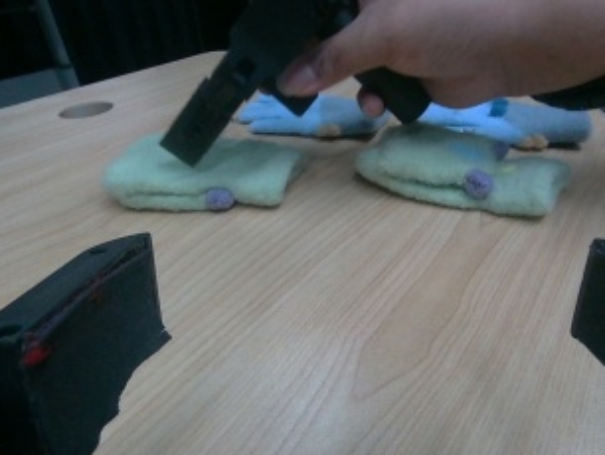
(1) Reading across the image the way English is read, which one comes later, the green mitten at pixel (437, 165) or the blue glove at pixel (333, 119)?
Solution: the green mitten
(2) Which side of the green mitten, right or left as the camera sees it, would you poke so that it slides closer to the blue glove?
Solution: right
